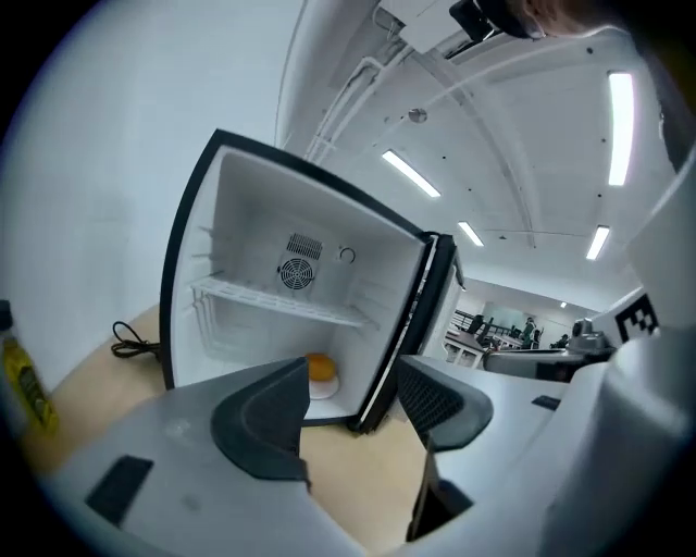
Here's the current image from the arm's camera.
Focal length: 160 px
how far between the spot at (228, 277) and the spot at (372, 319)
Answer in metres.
about 0.337 m

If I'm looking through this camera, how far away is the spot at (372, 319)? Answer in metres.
about 0.359 m

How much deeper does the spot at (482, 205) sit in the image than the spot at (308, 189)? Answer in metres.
about 2.678 m

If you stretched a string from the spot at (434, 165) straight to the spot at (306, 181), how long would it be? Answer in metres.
about 3.423 m

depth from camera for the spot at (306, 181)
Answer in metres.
about 0.192 m

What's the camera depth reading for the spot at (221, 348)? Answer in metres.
about 0.337 m

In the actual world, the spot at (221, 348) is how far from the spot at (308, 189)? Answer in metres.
about 0.428 m

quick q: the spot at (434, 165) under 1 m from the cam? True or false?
false

